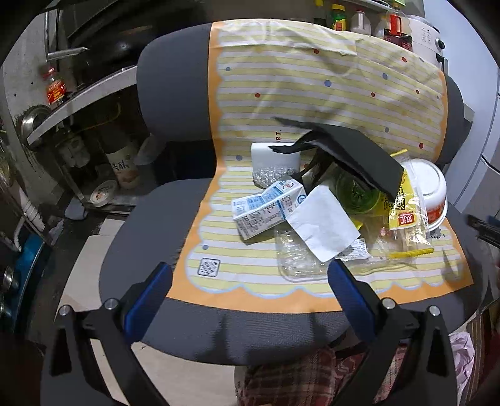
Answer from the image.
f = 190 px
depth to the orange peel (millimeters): No orange peel in this image.
